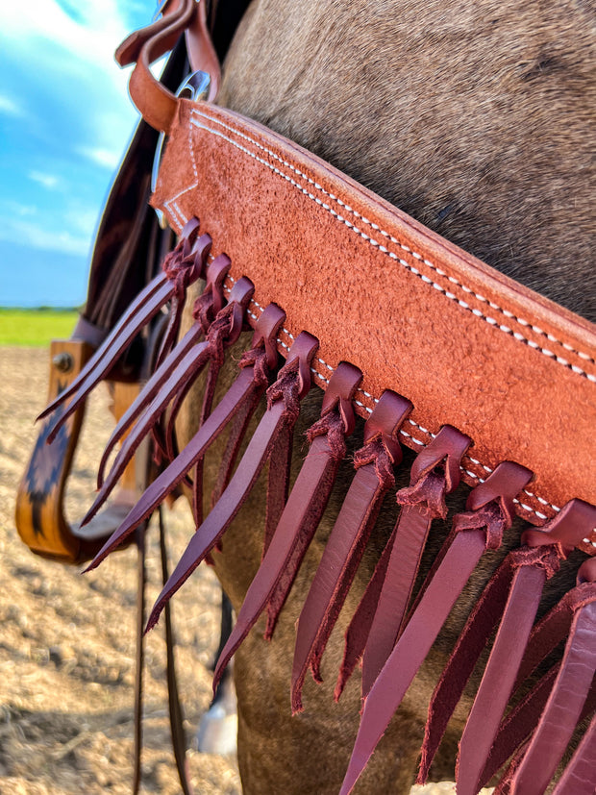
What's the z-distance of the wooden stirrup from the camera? 56.8 cm.
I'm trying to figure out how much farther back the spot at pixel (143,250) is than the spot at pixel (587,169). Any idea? 30.8 cm.
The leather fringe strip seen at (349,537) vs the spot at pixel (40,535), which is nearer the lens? The leather fringe strip seen at (349,537).
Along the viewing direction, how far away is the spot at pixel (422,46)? 31.0 cm.
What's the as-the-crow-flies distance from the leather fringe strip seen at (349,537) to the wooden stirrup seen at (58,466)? 32.4 cm.
